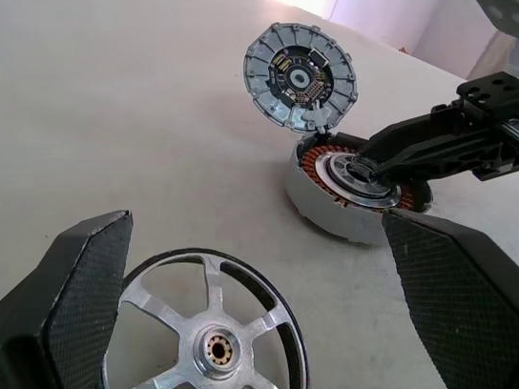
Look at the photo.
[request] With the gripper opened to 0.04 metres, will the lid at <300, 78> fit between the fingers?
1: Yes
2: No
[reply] 2
